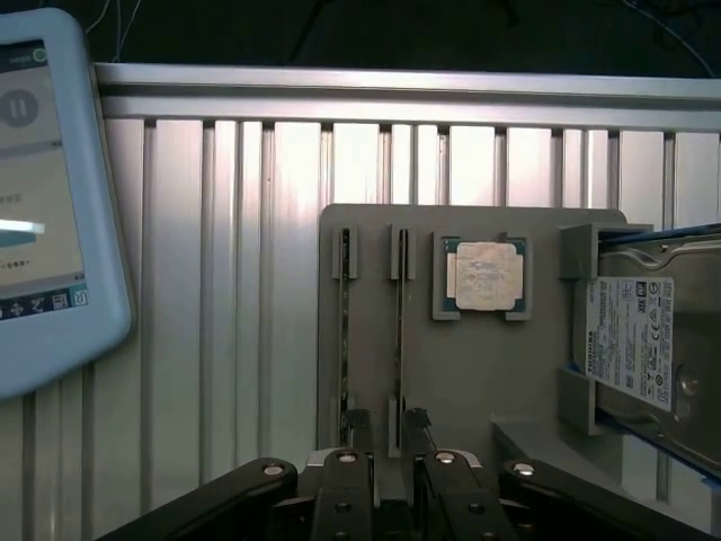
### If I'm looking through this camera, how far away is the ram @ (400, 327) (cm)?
28.7 centimeters.

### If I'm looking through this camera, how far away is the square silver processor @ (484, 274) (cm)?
28.2 centimeters.

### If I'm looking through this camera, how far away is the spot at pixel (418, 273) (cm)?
29.3 centimeters.

